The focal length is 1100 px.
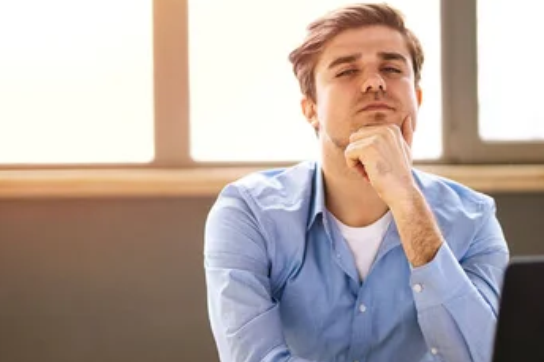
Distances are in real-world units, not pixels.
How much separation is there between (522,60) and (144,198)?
1.24 meters

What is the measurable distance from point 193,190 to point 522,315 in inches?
68.9

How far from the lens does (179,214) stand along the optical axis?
287 centimetres

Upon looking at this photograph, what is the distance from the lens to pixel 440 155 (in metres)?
3.21

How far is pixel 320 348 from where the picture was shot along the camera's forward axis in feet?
6.50

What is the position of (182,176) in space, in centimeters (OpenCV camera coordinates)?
(-23, -1, 280)

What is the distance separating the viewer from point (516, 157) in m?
3.23

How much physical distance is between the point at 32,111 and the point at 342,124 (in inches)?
43.0

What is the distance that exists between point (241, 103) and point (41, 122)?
542 millimetres

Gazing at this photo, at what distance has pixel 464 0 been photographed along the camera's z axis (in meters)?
3.20

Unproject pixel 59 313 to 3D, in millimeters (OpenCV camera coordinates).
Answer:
(-540, 337, 2804)

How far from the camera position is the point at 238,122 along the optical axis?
120 inches

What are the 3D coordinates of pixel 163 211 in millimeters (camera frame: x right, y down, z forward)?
(-281, 78, 2860)

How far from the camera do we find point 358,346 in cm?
198

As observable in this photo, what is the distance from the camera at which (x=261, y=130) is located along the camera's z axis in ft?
10.0

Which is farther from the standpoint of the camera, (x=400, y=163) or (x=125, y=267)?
(x=125, y=267)

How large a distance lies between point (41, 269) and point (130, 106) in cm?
50

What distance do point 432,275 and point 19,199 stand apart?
134cm

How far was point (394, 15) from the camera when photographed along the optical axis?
2.20 m

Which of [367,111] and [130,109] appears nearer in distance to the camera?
[367,111]
